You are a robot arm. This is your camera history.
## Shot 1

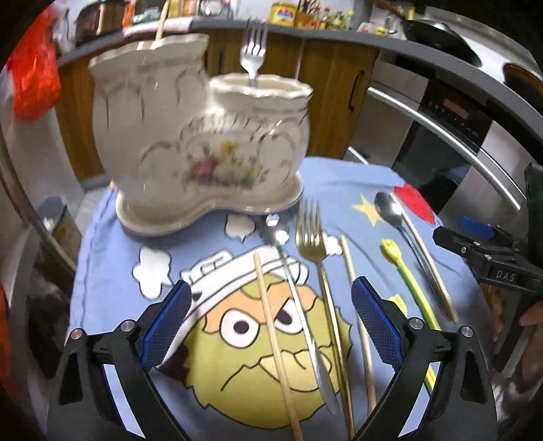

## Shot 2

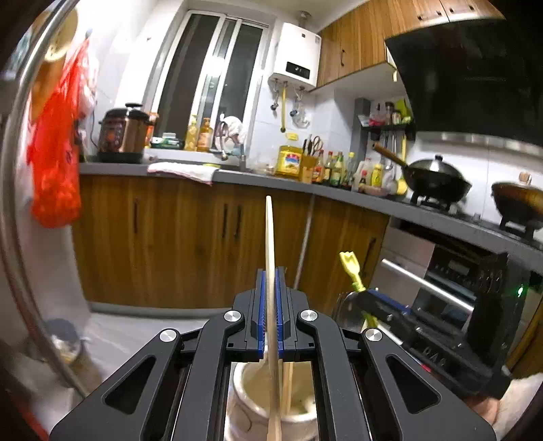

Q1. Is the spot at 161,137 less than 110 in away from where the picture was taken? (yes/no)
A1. Yes

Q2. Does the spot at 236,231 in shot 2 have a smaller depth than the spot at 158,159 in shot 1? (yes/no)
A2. No

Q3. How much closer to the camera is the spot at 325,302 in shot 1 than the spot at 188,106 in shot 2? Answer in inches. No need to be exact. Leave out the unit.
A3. 45

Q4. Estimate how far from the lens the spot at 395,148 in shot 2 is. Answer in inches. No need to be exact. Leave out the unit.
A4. 43

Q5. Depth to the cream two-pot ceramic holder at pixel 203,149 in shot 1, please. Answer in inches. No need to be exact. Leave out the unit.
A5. 5

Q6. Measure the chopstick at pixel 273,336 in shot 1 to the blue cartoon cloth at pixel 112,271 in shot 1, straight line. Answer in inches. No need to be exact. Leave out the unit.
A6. 5

